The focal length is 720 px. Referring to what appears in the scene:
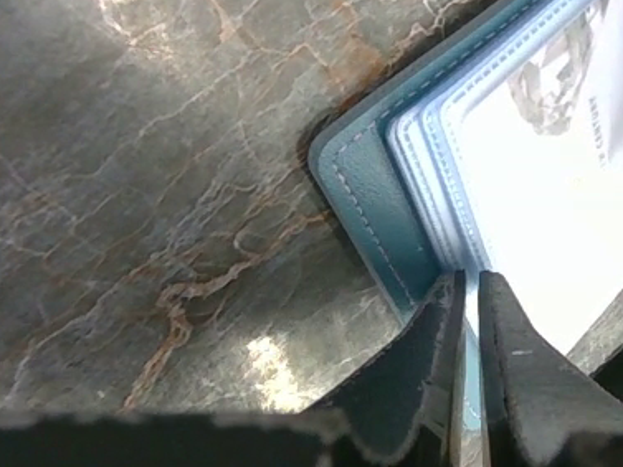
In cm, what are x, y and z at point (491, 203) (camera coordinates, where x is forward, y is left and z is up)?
(13.5, -3.5, 0.6)

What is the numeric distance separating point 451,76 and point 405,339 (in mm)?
46

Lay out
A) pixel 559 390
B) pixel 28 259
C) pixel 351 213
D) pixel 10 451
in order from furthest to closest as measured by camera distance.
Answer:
pixel 351 213, pixel 28 259, pixel 559 390, pixel 10 451

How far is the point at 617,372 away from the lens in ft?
0.809

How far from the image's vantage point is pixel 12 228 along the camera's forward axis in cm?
10.0

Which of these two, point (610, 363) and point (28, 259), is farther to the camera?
point (610, 363)

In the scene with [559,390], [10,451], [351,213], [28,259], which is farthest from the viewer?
[351,213]

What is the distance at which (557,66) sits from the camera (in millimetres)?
128

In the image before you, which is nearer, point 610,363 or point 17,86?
point 17,86

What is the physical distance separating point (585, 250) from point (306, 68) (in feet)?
0.289

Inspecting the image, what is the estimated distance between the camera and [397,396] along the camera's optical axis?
83 mm

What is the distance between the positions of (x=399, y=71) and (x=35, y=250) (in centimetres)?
6.0

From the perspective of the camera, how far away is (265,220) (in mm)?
120

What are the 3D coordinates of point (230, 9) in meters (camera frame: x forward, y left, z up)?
(0.100, 0.010, 0.030)

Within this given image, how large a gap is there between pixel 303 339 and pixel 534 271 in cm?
5.4

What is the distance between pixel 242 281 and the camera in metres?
0.123

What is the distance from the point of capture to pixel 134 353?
4.66 inches

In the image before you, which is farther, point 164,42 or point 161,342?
point 161,342

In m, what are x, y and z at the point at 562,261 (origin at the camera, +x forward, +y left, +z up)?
(0.159, -0.058, -0.007)

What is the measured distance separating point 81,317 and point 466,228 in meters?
0.067

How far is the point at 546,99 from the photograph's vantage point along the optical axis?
13.0cm

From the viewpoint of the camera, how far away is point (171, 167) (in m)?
0.107
